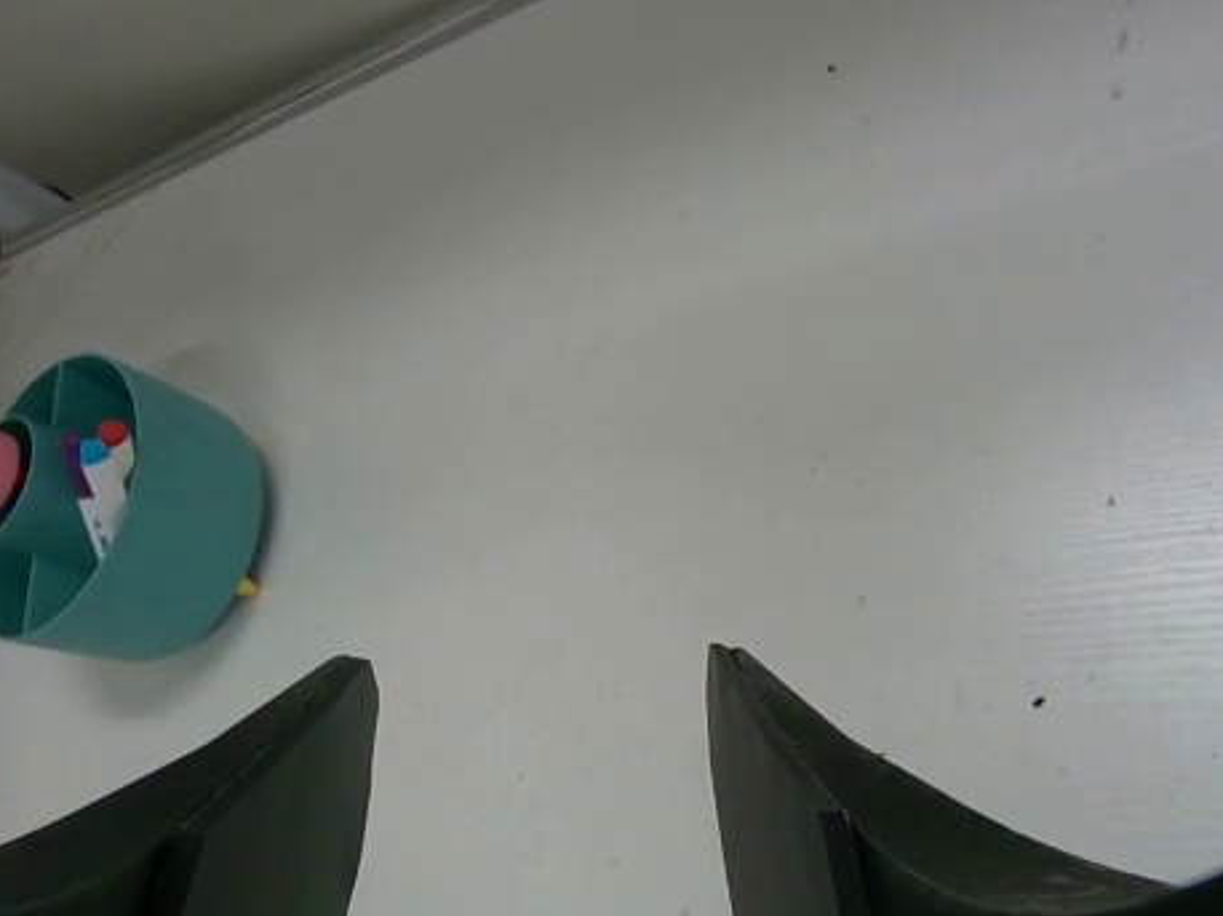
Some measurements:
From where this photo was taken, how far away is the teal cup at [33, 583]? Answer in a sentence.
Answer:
The z-distance from the camera to the teal cup at [33, 583] is 49.1cm.
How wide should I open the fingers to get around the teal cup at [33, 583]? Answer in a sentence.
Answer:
The true width of the teal cup at [33, 583] is 11.0cm.
